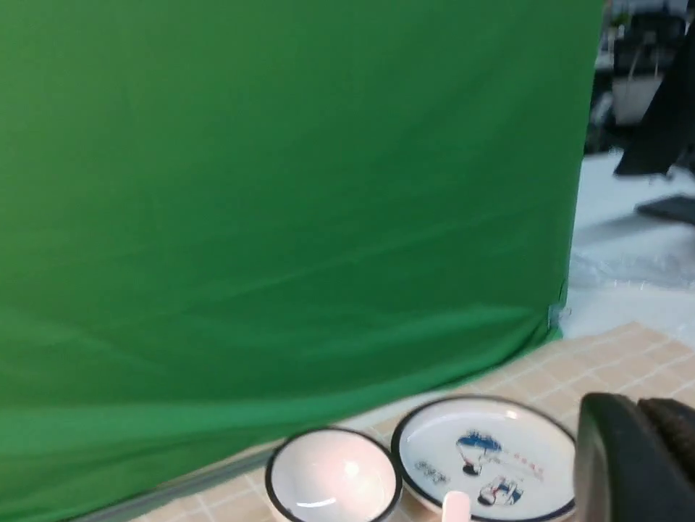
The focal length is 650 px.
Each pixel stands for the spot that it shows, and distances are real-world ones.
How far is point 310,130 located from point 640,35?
3.141 metres

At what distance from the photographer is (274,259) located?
60.4 cm

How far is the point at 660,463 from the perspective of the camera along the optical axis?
0.090 m

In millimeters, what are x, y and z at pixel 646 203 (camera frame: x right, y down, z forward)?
(676, -130, 1444)

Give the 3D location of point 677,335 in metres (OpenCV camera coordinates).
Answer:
(0.462, 0.104, 0.890)

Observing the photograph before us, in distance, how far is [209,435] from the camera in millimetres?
620

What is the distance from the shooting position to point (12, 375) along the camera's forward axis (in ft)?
1.718

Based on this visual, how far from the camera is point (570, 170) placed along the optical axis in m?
0.771

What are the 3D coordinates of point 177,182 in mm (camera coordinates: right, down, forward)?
(-135, -63, 535)

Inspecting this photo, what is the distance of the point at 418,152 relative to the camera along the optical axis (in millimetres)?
644

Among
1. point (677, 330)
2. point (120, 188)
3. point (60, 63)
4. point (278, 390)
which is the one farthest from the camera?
point (677, 330)

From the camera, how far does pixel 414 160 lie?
2.119ft

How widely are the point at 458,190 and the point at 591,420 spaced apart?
60.0 cm

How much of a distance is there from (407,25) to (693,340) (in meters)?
0.604

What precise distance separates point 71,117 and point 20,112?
31 millimetres

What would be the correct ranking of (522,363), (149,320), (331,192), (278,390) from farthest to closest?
(522,363), (278,390), (331,192), (149,320)

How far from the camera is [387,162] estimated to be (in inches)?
24.82

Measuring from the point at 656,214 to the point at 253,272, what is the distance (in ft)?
3.603

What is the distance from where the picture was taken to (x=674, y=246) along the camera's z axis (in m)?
1.217

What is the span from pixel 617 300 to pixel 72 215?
79.4cm

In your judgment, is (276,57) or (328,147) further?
(328,147)
